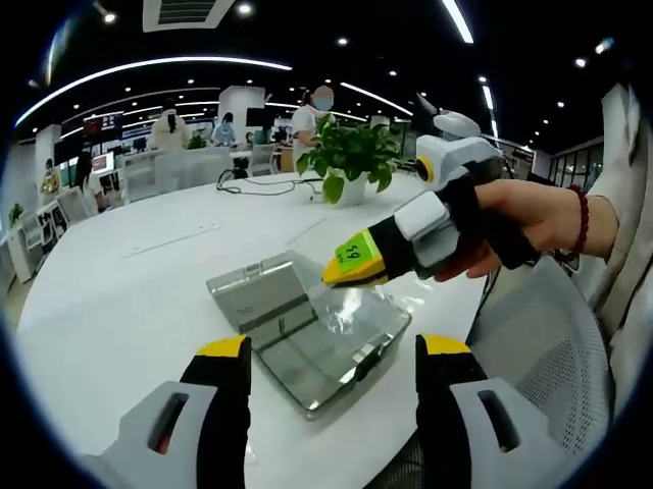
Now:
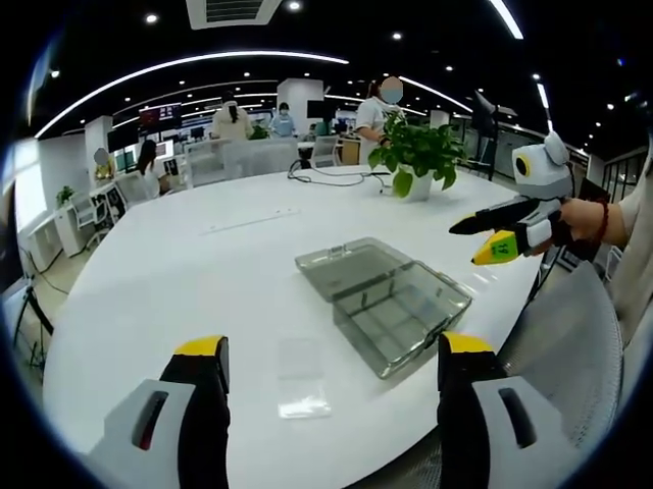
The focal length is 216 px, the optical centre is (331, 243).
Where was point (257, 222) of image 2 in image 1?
[178, 240]
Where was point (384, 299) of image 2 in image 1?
[306, 323]
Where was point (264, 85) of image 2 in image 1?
[207, 92]
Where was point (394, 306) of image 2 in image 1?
[319, 330]
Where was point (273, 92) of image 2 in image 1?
[216, 100]
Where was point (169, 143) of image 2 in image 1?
[110, 155]
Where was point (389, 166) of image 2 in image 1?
[318, 171]
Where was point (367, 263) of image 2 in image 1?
[286, 282]
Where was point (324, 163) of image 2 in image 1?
[262, 172]
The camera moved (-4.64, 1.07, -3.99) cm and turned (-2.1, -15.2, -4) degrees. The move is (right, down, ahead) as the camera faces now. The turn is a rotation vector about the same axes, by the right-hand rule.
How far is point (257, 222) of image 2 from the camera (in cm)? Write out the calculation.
Match in image 1: (178, 240)
Lens distortion: too large to triangulate
Depth by eye ≈ 54.3 cm
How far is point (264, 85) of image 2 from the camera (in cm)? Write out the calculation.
Match in image 1: (207, 92)
Lens distortion: too large to triangulate
Depth by eye ≈ 452.0 cm
